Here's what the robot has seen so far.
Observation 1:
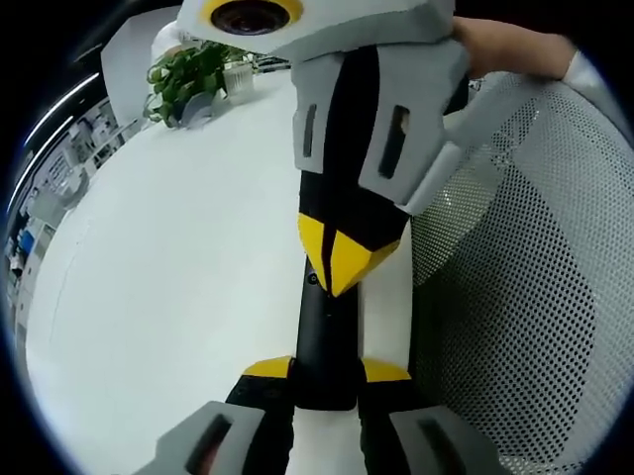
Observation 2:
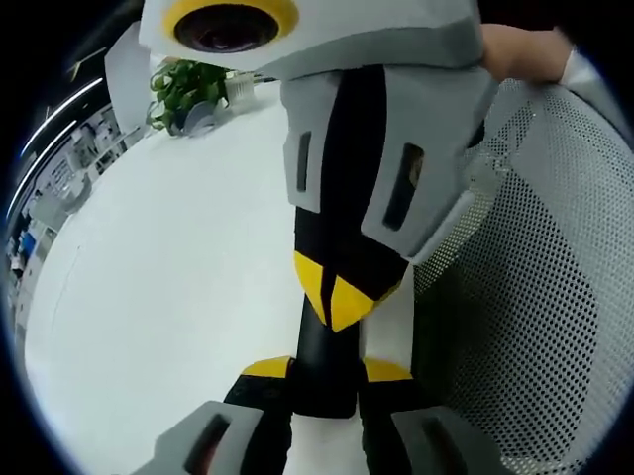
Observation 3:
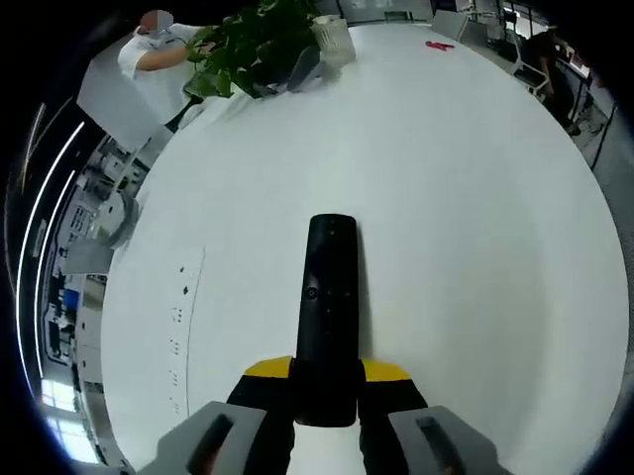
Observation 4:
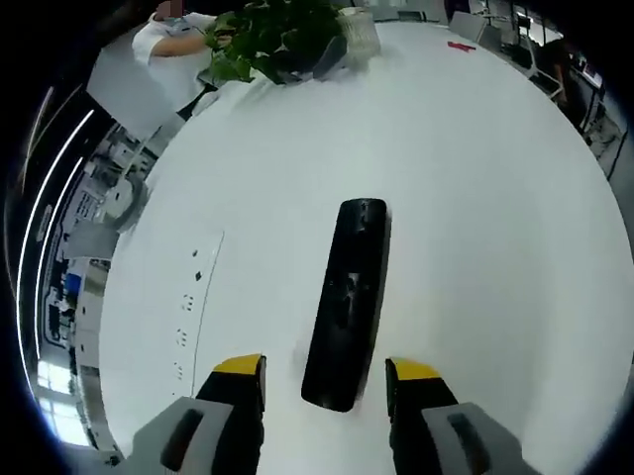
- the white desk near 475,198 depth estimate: 5.9 inches.
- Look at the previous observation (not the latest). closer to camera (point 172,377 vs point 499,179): Point 499,179.
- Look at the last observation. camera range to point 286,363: 5.9 inches.
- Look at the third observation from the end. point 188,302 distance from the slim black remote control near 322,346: 4.8 inches.
